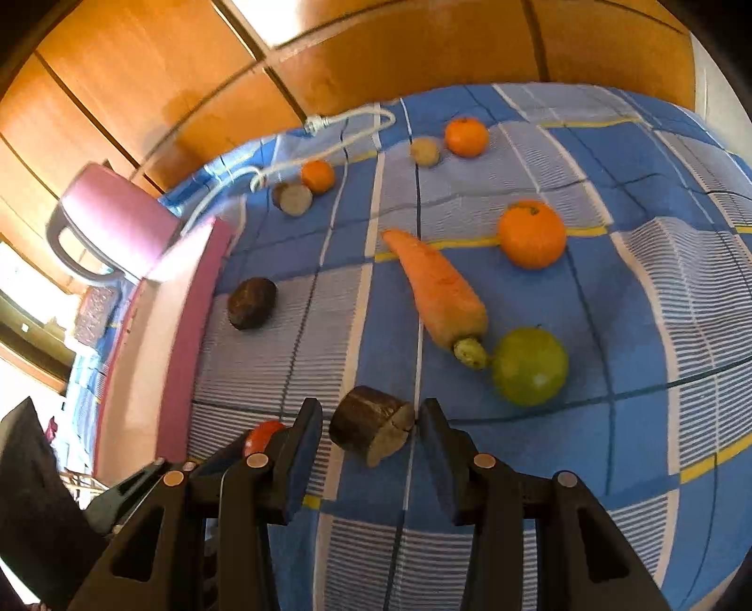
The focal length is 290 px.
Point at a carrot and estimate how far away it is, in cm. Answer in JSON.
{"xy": [452, 315], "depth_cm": 12.3}
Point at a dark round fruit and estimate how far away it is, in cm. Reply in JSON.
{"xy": [252, 302], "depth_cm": 19.2}
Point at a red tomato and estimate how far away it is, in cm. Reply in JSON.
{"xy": [257, 440], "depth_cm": 13.6}
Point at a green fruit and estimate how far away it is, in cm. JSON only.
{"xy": [531, 364], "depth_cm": 9.7}
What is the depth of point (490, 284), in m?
0.149
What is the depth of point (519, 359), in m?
0.100
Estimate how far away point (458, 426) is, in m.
0.120
